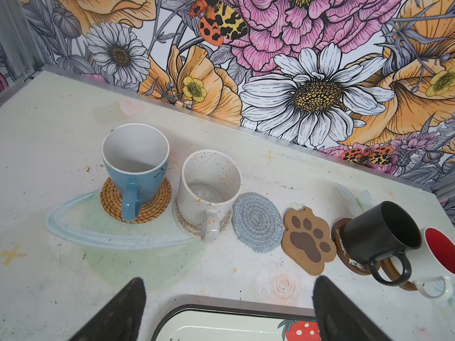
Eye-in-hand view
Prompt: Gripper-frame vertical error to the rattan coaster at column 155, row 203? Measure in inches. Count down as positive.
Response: 4.2

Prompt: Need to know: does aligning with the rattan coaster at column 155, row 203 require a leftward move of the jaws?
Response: Yes

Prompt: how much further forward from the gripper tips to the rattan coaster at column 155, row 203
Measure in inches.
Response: 8.9

